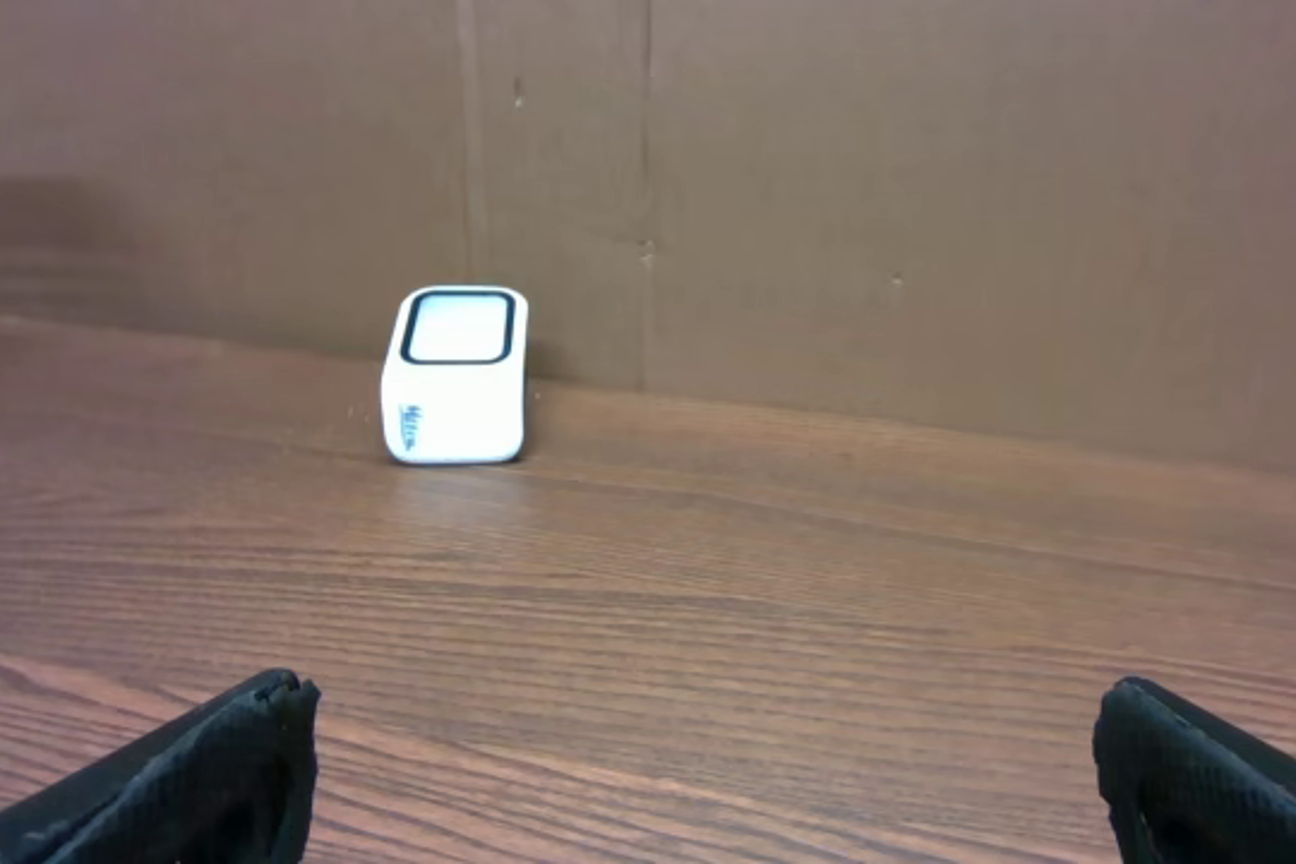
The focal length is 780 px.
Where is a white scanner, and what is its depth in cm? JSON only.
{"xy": [459, 375], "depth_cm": 50.7}
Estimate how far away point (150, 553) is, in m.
0.414
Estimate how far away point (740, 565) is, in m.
0.440
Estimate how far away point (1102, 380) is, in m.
0.582
